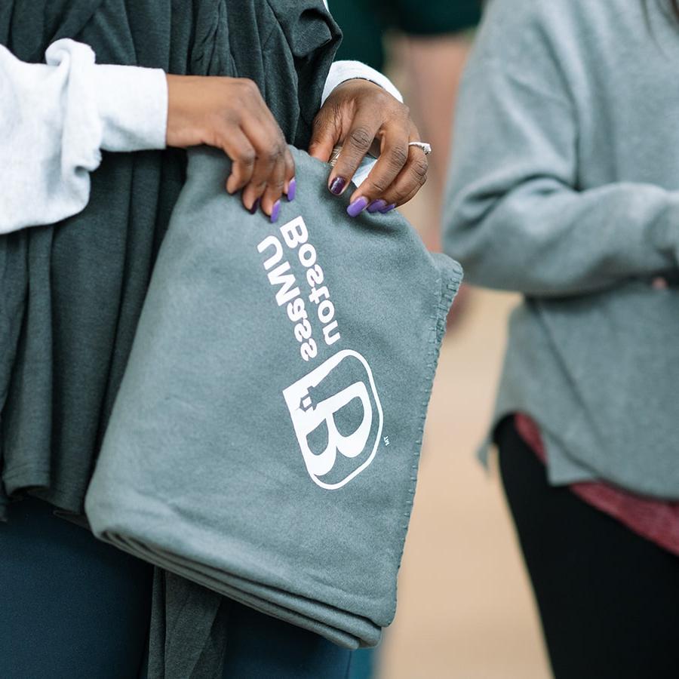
Query: The sweatshirt ribbed cuff seen at (x=131, y=107) — how wide is it in reality? In meters, please. Just the number.
Result: 0.07
Query: Tell me the distance between the sweatshirt ribbed cuff seen at (x=131, y=107) and the gray folded blanket seen at (x=278, y=404). In meters, please. Just the number.
Result: 0.27
Query: Need depth of the sweatshirt ribbed cuff seen at (x=131, y=107) from the camera. In meters, please. Just the number.
Result: 1.30
Query: How much is the width of the gray folded blanket? In meters, please. Just the number.
Result: 0.25
Query: Let me know the length of the gray folded blanket. In meters, please. Just the number.
Result: 0.38
